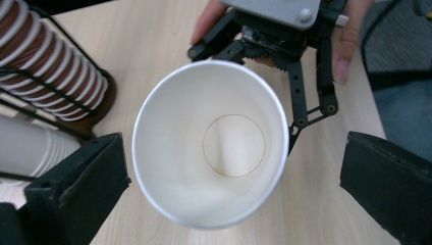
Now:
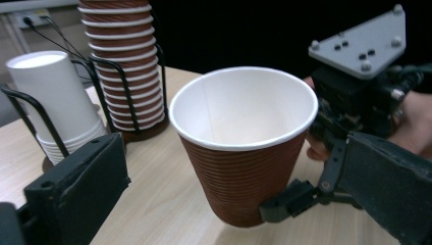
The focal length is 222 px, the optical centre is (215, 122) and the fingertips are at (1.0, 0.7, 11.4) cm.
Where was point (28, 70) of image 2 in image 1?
out of view
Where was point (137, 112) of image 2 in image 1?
[77, 98]
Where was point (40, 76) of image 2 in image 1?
out of view
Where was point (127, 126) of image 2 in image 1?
[79, 113]
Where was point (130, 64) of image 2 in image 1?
[26, 56]
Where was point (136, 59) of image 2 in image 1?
[26, 47]
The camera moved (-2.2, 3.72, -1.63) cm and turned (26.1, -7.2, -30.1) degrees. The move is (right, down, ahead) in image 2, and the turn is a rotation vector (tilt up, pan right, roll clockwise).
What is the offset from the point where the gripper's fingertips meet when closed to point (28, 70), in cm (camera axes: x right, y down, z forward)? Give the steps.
Match in image 1: out of view, so can't triangulate
Estimated depth ≈ 21.5 cm
Right of the camera ≈ -18.4 cm
Down from the camera ≈ -5.1 cm
Offset = (right, down, depth) − fingertips = (-18.4, -5.1, 21.5) − (1.0, 0.7, 11.4) = (-19.4, -5.8, 10.1) cm
Between the fingers? no
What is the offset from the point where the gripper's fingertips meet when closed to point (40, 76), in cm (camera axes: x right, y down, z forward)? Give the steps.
Match in image 1: out of view, so can't triangulate
Estimated depth ≈ 22.0 cm
Right of the camera ≈ -17.6 cm
Down from the camera ≈ -4.7 cm
Offset = (right, down, depth) − fingertips = (-17.6, -4.7, 22.0) − (1.0, 0.7, 11.4) = (-18.6, -5.4, 10.6) cm
Between the fingers? no
